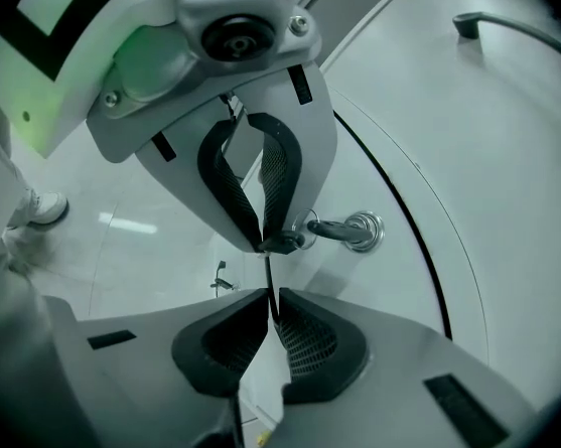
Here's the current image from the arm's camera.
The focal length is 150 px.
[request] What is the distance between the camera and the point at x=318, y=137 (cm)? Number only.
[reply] 8.9
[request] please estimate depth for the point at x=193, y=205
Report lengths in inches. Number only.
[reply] 4.0
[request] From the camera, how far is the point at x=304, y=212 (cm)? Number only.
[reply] 12.0
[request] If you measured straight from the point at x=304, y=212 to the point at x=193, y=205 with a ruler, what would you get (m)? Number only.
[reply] 0.084
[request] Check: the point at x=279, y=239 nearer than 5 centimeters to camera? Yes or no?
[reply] No.
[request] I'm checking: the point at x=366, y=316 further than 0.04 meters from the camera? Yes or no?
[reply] Yes.
